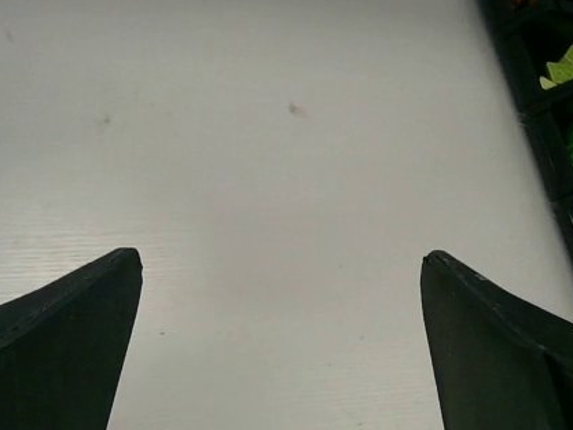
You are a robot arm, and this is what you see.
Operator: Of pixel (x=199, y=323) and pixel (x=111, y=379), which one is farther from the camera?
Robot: pixel (x=199, y=323)
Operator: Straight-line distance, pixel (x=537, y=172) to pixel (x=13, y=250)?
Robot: about 0.553 metres
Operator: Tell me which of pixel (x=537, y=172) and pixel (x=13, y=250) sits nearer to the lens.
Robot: pixel (x=13, y=250)
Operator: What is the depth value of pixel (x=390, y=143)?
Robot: about 0.584 metres
